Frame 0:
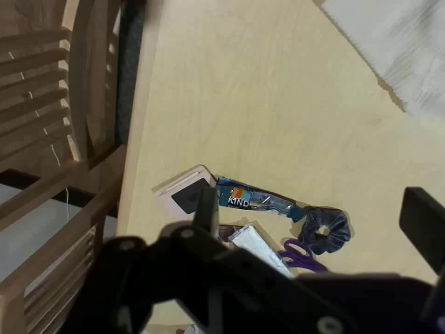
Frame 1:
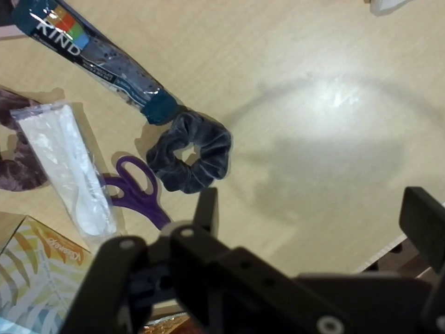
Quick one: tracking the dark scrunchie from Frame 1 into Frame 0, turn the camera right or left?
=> right
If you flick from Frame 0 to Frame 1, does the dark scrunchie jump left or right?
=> left
